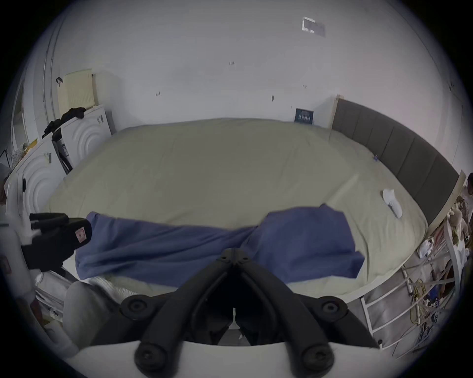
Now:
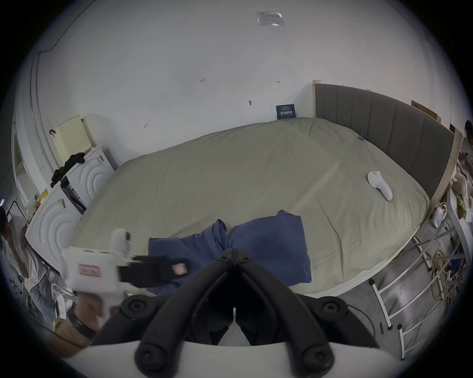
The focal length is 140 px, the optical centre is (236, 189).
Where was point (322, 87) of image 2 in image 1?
[345, 103]
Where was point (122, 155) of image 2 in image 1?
[124, 121]
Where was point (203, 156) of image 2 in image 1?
[219, 136]
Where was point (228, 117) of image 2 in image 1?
[246, 106]
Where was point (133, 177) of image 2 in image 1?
[133, 143]
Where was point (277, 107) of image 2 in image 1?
[297, 110]
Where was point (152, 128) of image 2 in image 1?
[164, 99]
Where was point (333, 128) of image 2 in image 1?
[349, 143]
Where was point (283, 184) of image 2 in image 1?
[312, 181]
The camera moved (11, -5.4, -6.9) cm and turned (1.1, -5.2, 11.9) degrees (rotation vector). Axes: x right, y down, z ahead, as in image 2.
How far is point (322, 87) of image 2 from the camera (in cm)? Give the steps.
In image 1: (345, 103)
Lens distortion: too large to triangulate
Depth ≈ 76.0 cm
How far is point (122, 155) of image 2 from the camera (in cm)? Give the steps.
In image 1: (124, 121)
Lens distortion: too large to triangulate
Depth ≈ 120.8 cm
